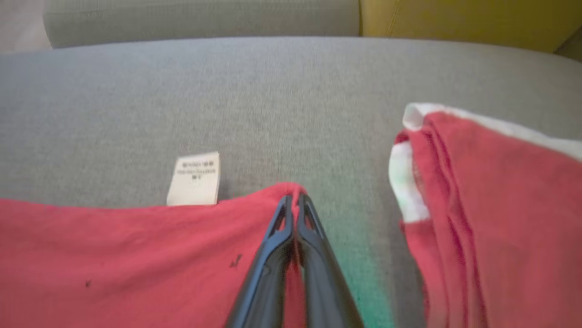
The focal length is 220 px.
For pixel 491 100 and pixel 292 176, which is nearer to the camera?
pixel 292 176

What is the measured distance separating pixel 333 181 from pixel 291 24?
12.80 inches

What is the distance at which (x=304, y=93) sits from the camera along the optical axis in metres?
0.193

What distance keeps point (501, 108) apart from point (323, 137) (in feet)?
0.509

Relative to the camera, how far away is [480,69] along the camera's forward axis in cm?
21.1

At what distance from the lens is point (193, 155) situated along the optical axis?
170 mm

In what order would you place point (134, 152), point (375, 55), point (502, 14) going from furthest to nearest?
point (502, 14) > point (375, 55) > point (134, 152)

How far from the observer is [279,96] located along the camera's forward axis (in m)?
0.194

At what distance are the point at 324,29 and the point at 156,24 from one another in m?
0.279

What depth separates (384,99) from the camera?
182 mm

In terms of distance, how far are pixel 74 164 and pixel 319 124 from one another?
7.93 inches

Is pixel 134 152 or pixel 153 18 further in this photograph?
pixel 153 18

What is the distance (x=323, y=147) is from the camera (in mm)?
164

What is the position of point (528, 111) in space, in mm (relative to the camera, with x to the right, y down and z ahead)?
(202, -60, 182)

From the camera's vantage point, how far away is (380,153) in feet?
0.518

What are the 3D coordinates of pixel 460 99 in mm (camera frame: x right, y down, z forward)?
(141, -68, 182)

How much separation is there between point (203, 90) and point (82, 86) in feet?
0.430

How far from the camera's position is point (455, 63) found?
21.4cm

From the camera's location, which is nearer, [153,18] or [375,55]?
[375,55]

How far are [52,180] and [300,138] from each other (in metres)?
0.202

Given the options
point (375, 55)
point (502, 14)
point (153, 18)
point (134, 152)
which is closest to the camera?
point (134, 152)

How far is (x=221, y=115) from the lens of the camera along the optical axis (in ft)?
0.618

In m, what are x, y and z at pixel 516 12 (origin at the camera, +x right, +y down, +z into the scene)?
(0.304, -0.229, 0.280)
